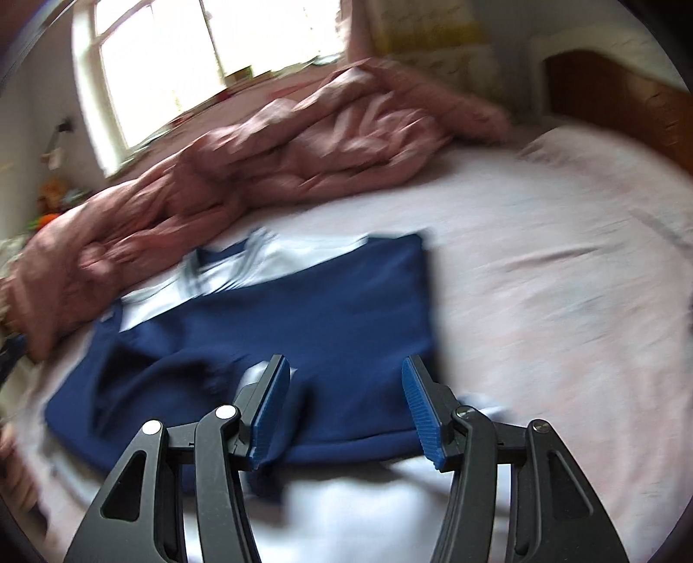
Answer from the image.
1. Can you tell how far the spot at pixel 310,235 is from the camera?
39.3 centimetres
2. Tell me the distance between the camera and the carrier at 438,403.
not in frame
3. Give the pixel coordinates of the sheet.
563,282
